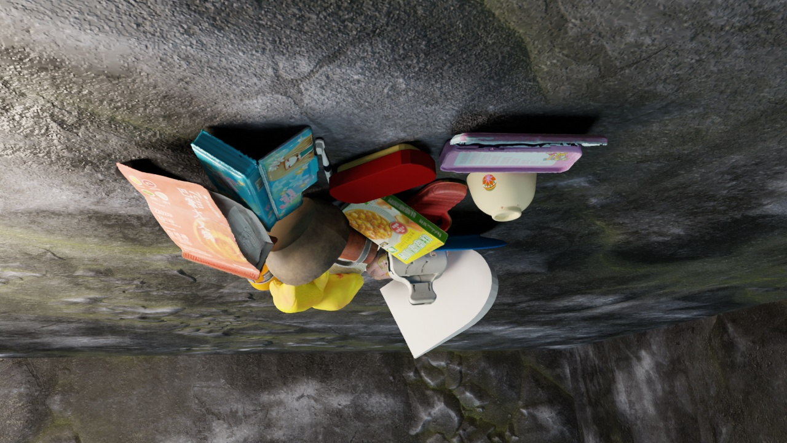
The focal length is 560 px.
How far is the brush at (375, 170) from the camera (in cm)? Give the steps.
Edges: (329, 192), (434, 160)
True size across the line of sight: about 16.9 cm
Size in pixels = sqrt((434 - 329)^2 + (192 - 160)^2) = 110 px
Depth = focal length * true size / size in pixels = 560 * 16.9 / 110 = 86.0 cm
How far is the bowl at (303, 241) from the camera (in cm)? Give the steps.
Edges: (271, 273), (341, 211)
True size across the line of sight: about 16.0 cm
Size in pixels = sqrt((341 - 271)^2 + (273 - 211)^2) = 94 px
Depth = focal length * true size / size in pixels = 560 * 16.0 / 94 = 95.3 cm
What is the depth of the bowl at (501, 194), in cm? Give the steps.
Edges: (467, 185), (536, 185)
True size across the line of sight: about 11.6 cm
Size in pixels = 536 - 467 = 69 px
Depth = focal length * true size / size in pixels = 560 * 11.6 / 69 = 94.1 cm
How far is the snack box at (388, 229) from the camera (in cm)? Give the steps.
Edges: (349, 203), (423, 255)
True size across the line of sight: about 16.2 cm
Size in pixels = sqrt((423 - 349)^2 + (255 - 203)^2) = 90 px
Depth = focal length * true size / size in pixels = 560 * 16.2 / 90 = 100.8 cm
